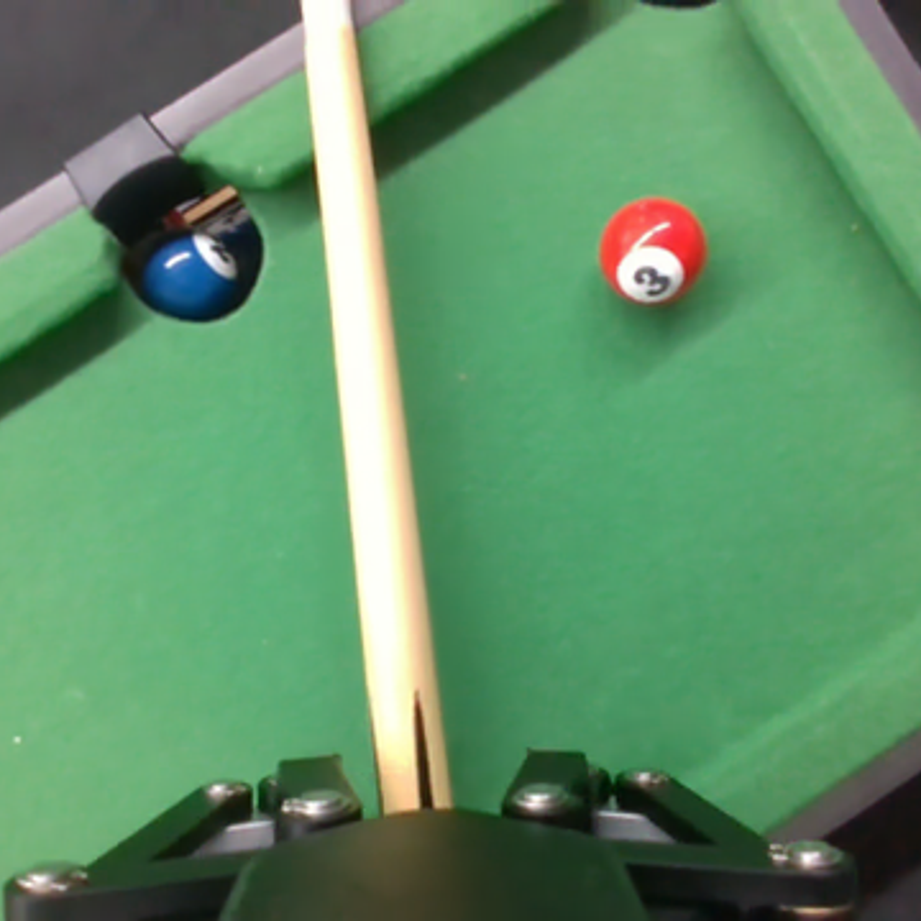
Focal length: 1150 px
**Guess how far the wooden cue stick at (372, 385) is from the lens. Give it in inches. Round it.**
Approximately 10 in.

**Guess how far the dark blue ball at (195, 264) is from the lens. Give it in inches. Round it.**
Approximately 11 in.

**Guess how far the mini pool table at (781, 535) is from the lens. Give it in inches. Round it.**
Approximately 11 in.

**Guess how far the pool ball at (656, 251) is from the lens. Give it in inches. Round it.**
Approximately 10 in.

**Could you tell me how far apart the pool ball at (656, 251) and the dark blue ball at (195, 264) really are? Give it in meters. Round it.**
Approximately 0.11 m.

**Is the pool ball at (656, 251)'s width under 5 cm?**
Yep.

